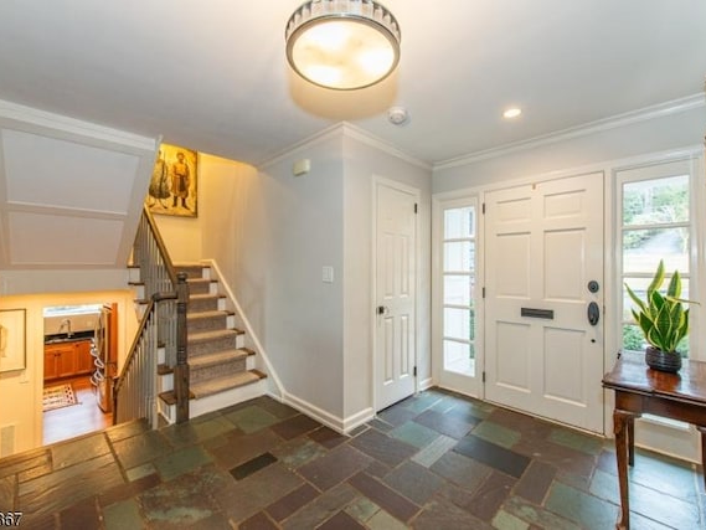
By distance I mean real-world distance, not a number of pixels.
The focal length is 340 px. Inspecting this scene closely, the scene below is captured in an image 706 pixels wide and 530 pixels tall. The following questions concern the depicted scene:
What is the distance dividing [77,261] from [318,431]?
3067 millimetres

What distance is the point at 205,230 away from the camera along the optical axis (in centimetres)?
479

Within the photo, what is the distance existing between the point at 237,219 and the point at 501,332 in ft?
10.2

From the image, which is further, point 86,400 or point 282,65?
point 86,400

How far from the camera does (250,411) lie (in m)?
3.02

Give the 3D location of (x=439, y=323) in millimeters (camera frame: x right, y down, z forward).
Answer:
(914, 614, 3532)

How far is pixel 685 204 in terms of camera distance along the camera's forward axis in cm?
228

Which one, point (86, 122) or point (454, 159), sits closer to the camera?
point (86, 122)

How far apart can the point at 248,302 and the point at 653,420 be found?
11.9 feet

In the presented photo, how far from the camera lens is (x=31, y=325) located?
4431 mm

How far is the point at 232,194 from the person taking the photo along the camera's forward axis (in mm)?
4111

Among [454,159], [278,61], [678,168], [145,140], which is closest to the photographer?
[278,61]

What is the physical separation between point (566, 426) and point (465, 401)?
2.64 ft

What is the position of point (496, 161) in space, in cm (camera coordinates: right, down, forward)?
(132, -95, 309)

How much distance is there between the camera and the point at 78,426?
519 cm

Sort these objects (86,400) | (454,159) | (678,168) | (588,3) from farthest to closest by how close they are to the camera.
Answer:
(86,400)
(454,159)
(678,168)
(588,3)

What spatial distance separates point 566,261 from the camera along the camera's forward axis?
273 cm

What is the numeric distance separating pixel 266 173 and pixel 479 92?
216 cm

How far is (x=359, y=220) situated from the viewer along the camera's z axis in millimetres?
2770

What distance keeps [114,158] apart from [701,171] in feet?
14.1

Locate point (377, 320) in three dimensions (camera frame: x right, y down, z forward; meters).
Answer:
(0.22, 0.49, 2.93)

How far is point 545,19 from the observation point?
150 cm
